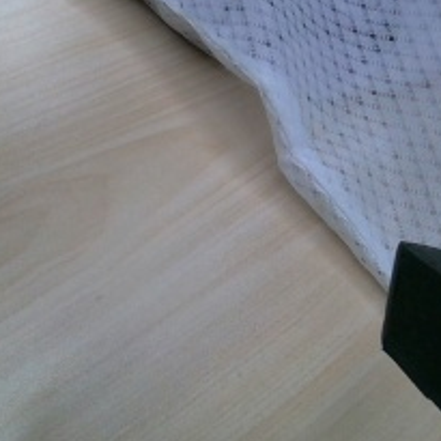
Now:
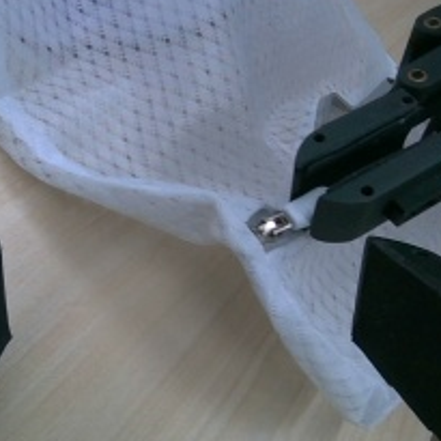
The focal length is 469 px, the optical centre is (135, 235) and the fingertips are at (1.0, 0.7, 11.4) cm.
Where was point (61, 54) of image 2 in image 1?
[345, 105]
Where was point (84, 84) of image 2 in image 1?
[370, 133]
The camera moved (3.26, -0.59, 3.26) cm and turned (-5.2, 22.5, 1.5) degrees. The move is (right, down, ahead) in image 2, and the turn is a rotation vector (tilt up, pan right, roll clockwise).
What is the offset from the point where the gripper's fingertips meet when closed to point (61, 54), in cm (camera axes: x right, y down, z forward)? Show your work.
Match in image 1: (345, 105)
Lens distortion: small
With the camera's turn undone = (345, 105) rotated by (5.2, -22.5, -1.5) degrees = (147, 68)
Shift in x = 147 - 61 = 86 px
Pixels from centre = 147 - 135 = 12 px
Depth = (focal length × move right - pixels from centre × move ahead) / shift = (469 × 3.26 - 12 × 3.26) / 86 = (1528.94 - 39.12) / 86 = 1489.82 / 86 = 17.3 cm
Right of the camera = (x - centre x) × depth / focal length = (61 - 135) × 17.3 / 469 = -2.7 cm
Down from the camera = (y - centre y) × depth / focal length = (54 - 235) × 17.3 / 469 = -6.7 cm
From the fingertips = (right, down, depth) - fingertips = (-2.7, -6.7, 17.3) - (1.0, 0.7, 11.4) = (-3.7, -7.4, 5.9) cm
Is that point where the fingertips would close? no
